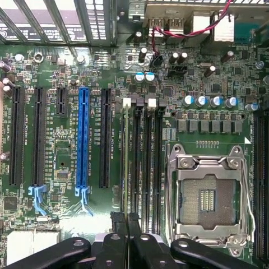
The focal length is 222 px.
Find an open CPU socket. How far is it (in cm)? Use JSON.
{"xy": [208, 197], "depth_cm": 20.5}
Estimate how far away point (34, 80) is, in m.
0.211
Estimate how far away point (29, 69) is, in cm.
21.1
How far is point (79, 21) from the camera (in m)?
0.170
